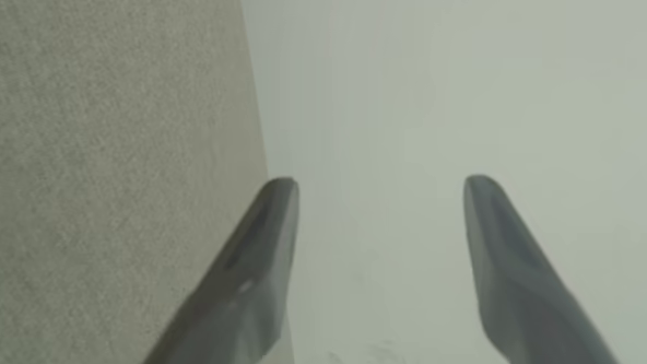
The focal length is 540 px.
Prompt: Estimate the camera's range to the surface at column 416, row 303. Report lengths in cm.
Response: 84.7

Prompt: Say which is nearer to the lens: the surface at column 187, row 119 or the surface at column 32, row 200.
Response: surface at column 32, row 200

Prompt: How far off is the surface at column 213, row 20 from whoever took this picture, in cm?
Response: 33.0

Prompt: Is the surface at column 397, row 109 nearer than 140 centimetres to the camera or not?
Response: yes

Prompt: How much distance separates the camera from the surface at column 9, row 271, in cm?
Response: 18.3

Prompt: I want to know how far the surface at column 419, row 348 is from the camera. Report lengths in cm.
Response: 91.3

